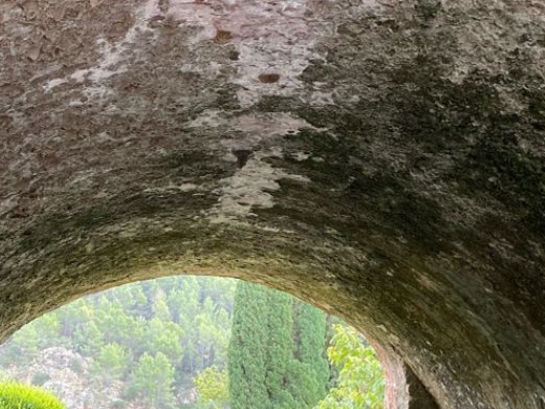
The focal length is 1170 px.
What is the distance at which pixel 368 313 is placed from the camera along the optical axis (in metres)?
11.3

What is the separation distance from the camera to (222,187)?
6924 mm

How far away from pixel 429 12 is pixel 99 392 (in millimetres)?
52745

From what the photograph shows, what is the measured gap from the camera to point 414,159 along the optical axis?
219 inches

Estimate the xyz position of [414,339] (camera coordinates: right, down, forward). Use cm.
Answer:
(131, 125, 1090)

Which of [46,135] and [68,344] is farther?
[68,344]

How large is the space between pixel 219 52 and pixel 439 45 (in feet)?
2.73

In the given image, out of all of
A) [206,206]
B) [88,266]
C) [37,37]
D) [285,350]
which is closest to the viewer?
[37,37]

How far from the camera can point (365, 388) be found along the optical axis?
21025mm

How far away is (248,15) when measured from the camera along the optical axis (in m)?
4.16

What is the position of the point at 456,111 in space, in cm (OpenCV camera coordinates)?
(74, -37, 482)

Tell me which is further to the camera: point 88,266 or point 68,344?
point 68,344

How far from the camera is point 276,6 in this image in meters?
4.09

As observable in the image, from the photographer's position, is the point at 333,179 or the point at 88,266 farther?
the point at 88,266

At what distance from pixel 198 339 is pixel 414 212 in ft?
172

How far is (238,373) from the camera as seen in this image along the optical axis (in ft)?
99.0

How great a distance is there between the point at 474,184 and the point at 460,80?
3.82ft

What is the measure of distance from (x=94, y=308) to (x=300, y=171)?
54505 mm

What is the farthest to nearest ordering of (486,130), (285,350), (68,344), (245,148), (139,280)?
1. (68,344)
2. (285,350)
3. (139,280)
4. (245,148)
5. (486,130)

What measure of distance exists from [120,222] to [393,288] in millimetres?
2579

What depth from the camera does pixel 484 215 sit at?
5.98m

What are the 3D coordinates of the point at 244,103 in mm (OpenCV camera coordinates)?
(-123, -438, 5146)

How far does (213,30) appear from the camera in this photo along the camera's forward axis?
429cm
